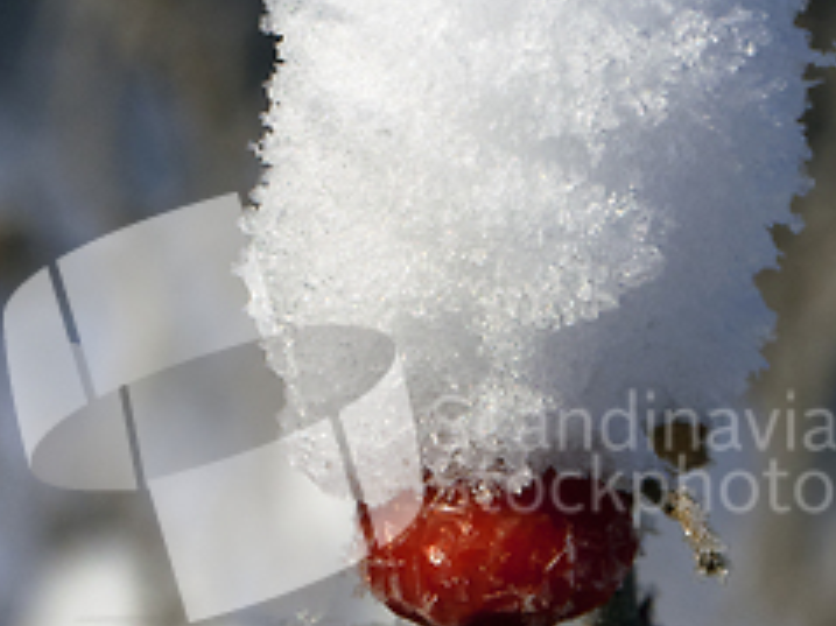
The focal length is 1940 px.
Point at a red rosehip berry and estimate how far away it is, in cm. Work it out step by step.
Position in the image: (501, 557)
Opposite edges: (365, 578), (634, 536)
Size in pixels = sqrt((634 - 365)^2 + (578 - 536)^2) = 272 px
Physical size: about 2.0 cm
Depth = focal length * physical size / size in pixels = 1940 * 2.0 / 272 = 14.3 cm
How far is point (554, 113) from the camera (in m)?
0.135
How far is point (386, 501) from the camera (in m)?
0.147
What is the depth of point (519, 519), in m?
0.143
